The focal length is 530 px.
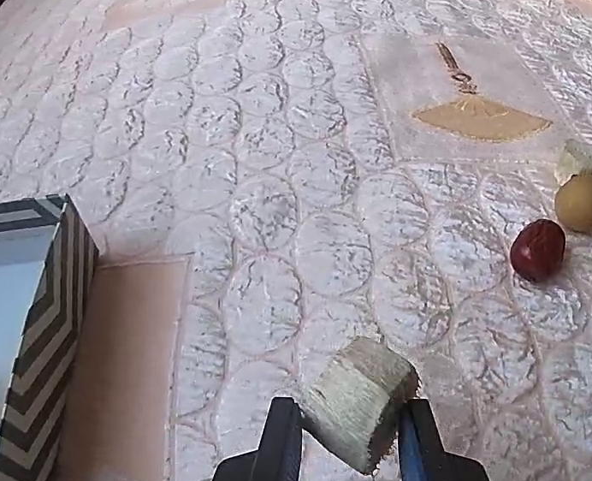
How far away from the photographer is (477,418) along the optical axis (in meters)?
0.159

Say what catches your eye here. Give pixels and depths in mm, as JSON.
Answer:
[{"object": "pink quilted bed", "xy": [269, 118], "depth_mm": 271}, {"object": "striped tray", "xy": [46, 332], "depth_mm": 164}]

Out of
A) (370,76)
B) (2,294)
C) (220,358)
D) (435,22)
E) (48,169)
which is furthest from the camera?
(435,22)

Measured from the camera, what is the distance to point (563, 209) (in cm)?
20.1

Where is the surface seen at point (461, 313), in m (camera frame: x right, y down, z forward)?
(0.061, 0.026, 0.186)

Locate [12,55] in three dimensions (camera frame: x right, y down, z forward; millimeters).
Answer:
(-238, -158, 376)

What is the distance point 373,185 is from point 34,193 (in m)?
0.172

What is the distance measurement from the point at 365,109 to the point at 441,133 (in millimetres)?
43

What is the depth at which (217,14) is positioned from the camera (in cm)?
36.4

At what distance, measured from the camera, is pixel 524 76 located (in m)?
0.291

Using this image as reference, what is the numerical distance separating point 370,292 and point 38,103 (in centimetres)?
25.6

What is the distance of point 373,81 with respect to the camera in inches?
11.40

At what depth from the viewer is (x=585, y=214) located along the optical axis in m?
0.194

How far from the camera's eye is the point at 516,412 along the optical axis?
15.8 cm

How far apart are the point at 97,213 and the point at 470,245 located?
0.167m

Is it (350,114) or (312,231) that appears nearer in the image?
(312,231)

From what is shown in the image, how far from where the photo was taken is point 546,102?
0.272 metres

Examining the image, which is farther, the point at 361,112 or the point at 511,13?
the point at 511,13
